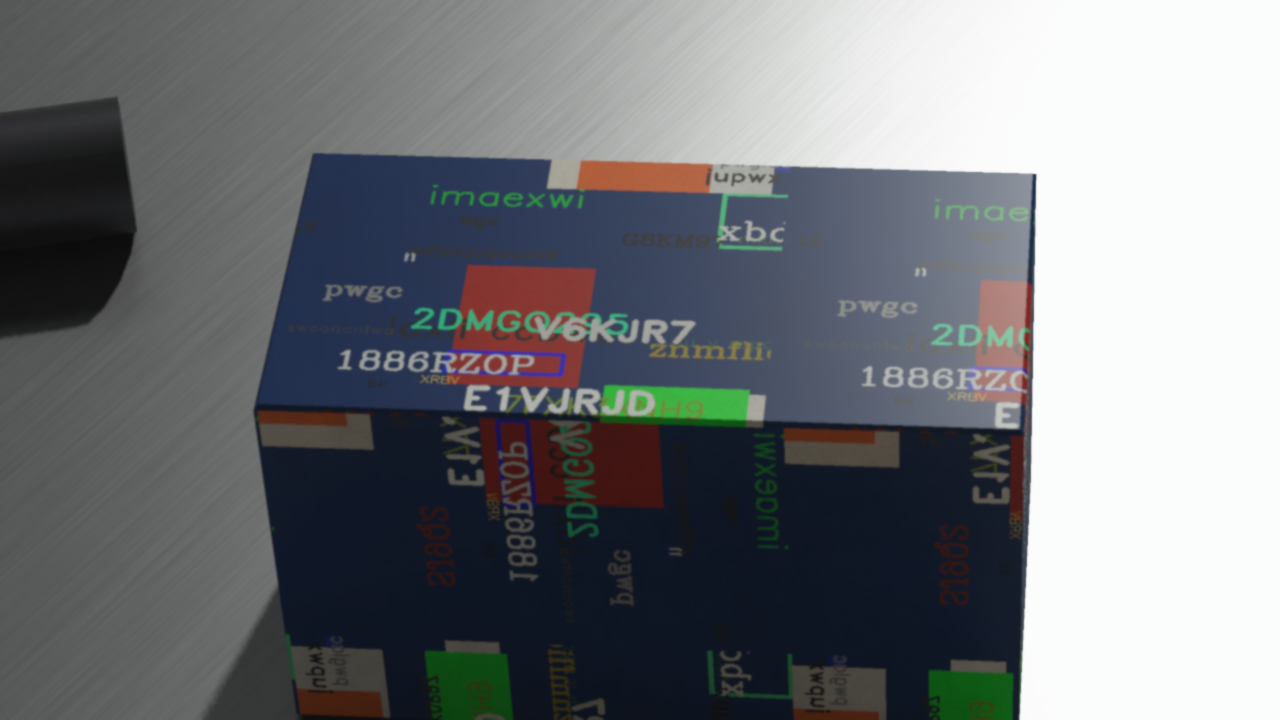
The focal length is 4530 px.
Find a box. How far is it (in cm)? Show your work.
Position in the image: (652, 440)
Endpoints: (256, 432), (1031, 454)
Apparent size = sqrt((1031 - 256)^2 + (454 - 432)^2) = 775 px
Physical size ≈ 12.8 cm
Distance = focal length * physical size / apparent size = 4530 * 12.8 / 775 = 74.8 cm
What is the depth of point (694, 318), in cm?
75.8
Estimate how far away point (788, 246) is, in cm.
77.0
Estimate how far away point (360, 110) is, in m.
0.921
